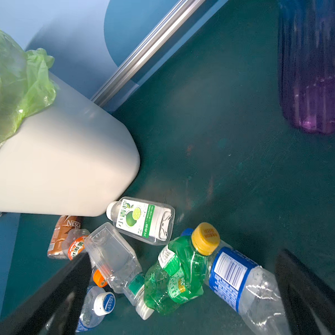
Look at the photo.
If we only count the gripper's forward direction, how far is the green bottle at (177,279) from the fingertips? 8.5 centimeters
Need the left-right offset of the green bottle at (177,279) wrt the fingertips. 0.2 centimeters right
I'd like to know the vertical offset, gripper frame, from my fingers' line to the green bottle at (177,279). 15.0 centimeters down
